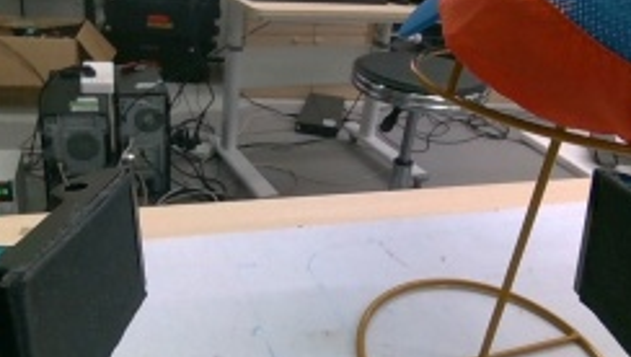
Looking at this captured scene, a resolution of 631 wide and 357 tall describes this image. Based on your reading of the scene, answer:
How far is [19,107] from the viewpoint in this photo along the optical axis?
237.3cm

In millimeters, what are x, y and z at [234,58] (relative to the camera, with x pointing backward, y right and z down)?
(-1839, -270, -398)

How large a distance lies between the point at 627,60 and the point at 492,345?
225 mm

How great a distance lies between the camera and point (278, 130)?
2.39m

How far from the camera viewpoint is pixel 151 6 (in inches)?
103.25

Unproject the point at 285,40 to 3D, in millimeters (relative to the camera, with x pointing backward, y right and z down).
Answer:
(-2508, -135, -623)

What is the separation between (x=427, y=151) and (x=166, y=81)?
53.26 inches

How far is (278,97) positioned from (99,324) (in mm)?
2702

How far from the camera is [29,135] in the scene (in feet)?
6.95

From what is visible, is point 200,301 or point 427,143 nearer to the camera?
point 200,301

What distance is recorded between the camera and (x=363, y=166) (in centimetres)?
213.8

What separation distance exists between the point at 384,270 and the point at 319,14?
1.14m

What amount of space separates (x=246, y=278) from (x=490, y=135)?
7.987ft

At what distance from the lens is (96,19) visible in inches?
109.80

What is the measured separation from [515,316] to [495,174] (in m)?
1.96

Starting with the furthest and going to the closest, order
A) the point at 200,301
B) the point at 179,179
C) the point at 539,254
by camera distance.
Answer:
the point at 179,179 > the point at 539,254 > the point at 200,301

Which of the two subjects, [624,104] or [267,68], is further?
[267,68]

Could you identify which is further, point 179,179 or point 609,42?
point 179,179

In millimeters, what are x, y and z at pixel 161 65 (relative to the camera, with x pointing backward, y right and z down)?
(-2769, -769, -563)

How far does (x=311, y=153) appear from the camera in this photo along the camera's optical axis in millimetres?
2204

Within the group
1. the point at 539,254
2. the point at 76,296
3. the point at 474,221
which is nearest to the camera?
the point at 76,296

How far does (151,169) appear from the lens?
1732 millimetres

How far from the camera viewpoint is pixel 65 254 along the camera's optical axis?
7.2 centimetres
